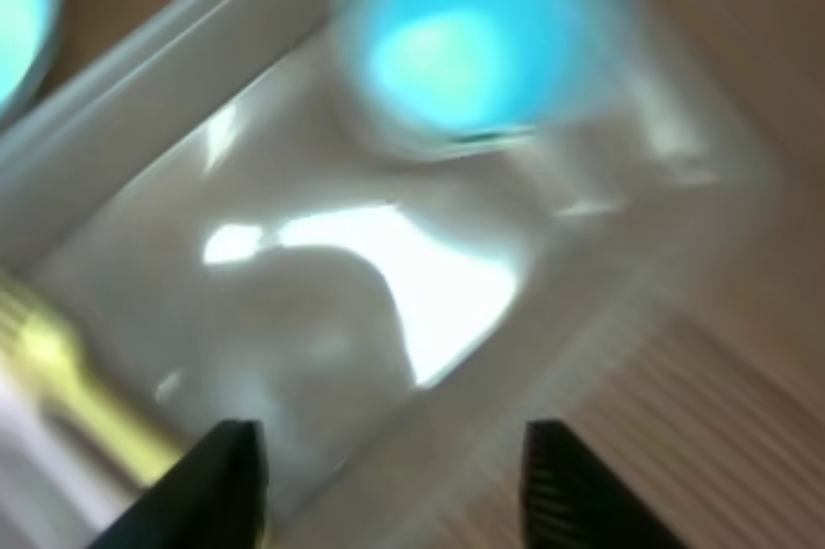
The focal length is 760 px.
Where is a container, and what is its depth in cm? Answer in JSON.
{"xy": [321, 286], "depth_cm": 36.2}
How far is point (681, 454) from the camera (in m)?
0.364
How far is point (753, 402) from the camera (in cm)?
37.1
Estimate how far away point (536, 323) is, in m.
0.368
